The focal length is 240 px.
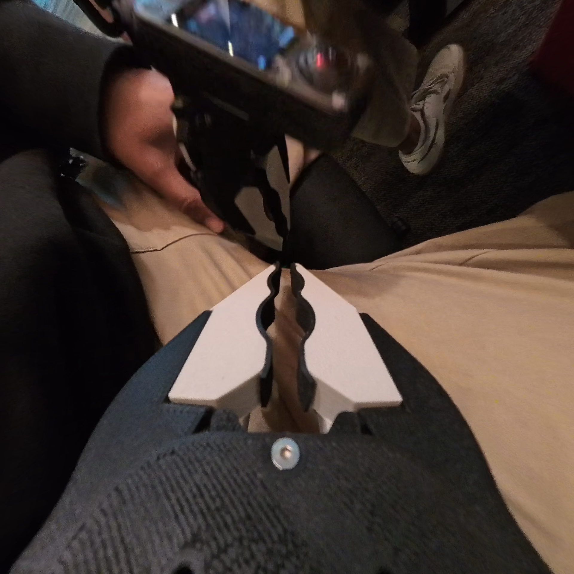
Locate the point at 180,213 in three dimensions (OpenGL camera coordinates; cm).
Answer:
(-9.4, 6.5, -21.3)

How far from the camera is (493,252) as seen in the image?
0.492ft

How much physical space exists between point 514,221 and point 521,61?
2.619 feet

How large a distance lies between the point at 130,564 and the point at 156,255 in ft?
0.635

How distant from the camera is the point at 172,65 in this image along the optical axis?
117 millimetres

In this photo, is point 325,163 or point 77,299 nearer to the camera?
point 77,299

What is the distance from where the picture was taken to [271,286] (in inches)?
4.59

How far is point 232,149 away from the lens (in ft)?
0.517

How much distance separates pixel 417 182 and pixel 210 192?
2.372 feet

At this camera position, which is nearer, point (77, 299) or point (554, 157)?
point (77, 299)

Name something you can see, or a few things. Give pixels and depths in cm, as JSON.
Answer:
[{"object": "legs", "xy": [335, 217], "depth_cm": 29.0}, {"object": "white shoe", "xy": [431, 102], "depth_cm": 62.5}]

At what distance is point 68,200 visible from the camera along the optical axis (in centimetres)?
18.7

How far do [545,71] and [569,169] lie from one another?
0.240 metres

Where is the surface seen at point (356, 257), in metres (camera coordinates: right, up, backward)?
(0.078, 0.033, -0.268)

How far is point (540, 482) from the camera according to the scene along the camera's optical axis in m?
0.085

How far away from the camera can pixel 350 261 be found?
270mm

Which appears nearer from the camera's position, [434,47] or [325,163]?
[325,163]

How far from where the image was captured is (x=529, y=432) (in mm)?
86
